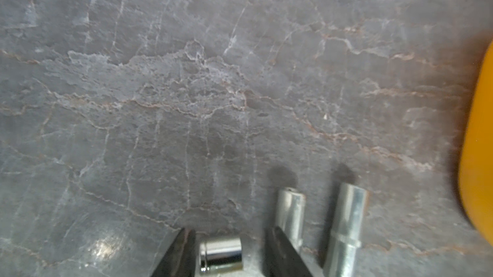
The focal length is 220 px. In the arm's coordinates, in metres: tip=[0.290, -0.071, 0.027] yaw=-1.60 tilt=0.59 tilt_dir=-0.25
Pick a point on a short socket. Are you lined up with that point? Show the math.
Short socket: pixel (220, 253)
Where the gripper would land: (223, 216)
Error right in the picture ≈ -0.002 m
Error up in the picture ≈ -0.014 m
Picture right, in the arm's axes = (cos(yaw), sin(yaw)) = (cos(-1.60), sin(-1.60)) = (-0.029, -1.000)
Picture up, in the arm's axes = (-sin(yaw), cos(yaw)) = (1.000, -0.029)
Move = error right * picture right + error up * picture up = -0.002 * (-0.029, -1.000) + (-0.014) * (1.000, -0.029) = (-0.014, 0.002) m
Target = tip + move = (0.290, -0.071) + (-0.014, 0.002) = (0.276, -0.069) m
Distance to move = sqrt((-0.014)^2 + 0.002^2) = 0.014 m
Lined up (within 0.02 m)? 0.014 < 0.02, so yes
